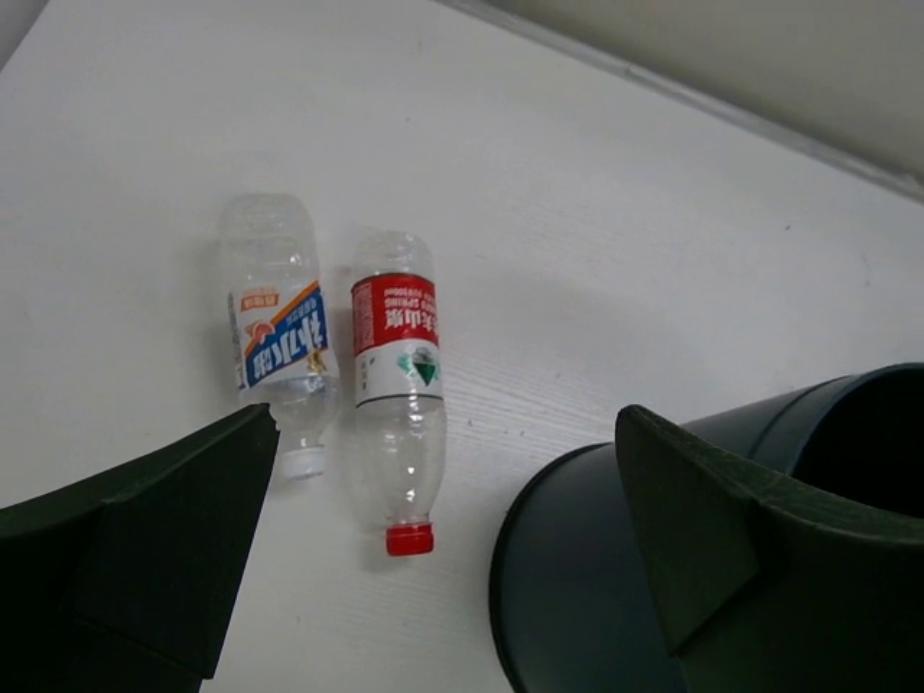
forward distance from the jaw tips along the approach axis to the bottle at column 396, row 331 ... 17.9 cm
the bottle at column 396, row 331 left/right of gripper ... left
